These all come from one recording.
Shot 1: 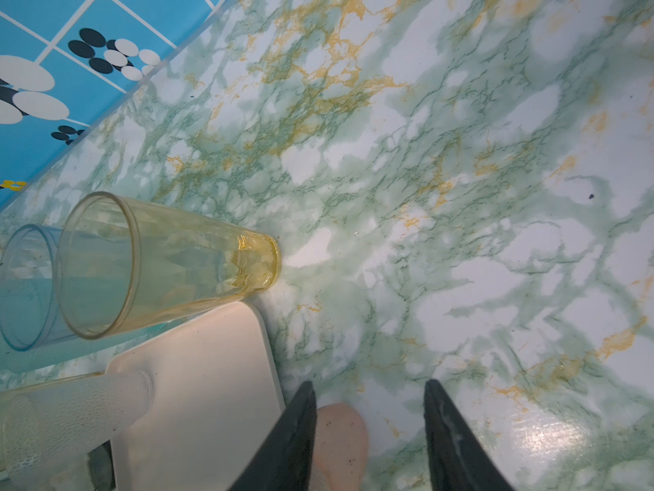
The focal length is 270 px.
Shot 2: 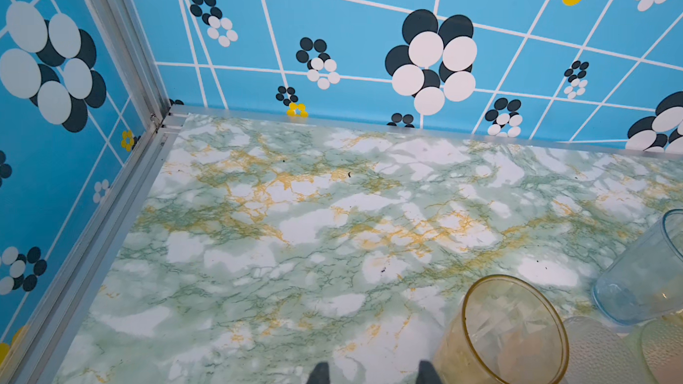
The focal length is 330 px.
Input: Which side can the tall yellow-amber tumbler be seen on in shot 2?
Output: right
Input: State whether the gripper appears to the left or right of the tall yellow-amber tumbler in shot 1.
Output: right
